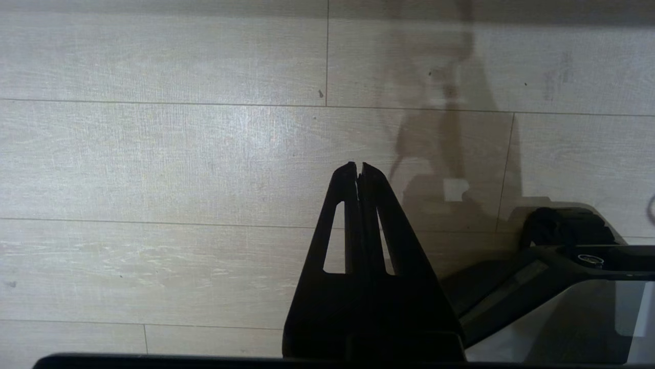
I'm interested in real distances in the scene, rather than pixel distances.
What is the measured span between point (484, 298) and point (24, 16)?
28.67 inches

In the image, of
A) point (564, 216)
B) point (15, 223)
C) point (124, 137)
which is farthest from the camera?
point (15, 223)

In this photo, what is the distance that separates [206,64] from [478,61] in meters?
0.40

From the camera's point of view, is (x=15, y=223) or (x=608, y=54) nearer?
(x=608, y=54)

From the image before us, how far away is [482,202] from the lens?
0.54 m

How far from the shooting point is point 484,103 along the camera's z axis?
1.646ft

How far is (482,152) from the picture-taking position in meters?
0.52

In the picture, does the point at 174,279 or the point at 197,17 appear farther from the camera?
the point at 174,279

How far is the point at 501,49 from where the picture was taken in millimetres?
483

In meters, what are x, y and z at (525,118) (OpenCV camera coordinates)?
(0.298, -0.105, 0.506)

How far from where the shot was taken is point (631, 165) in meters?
0.52

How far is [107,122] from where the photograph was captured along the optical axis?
51.8 centimetres

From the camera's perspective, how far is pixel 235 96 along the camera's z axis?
0.51 metres

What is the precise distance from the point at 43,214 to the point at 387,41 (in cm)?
62.9

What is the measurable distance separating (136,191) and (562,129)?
68.0 cm

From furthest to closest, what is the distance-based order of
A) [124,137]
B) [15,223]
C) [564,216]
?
1. [15,223]
2. [124,137]
3. [564,216]

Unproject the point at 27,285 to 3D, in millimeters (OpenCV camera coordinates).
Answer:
(-542, 176, 591)

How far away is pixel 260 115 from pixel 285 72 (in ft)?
0.24

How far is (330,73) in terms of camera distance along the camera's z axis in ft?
1.62

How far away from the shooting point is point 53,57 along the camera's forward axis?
1.627ft

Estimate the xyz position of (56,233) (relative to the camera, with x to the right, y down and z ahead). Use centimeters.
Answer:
(-46.9, 8.0, 56.5)

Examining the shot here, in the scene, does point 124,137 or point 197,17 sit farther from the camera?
point 124,137

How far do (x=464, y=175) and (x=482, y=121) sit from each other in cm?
8.6
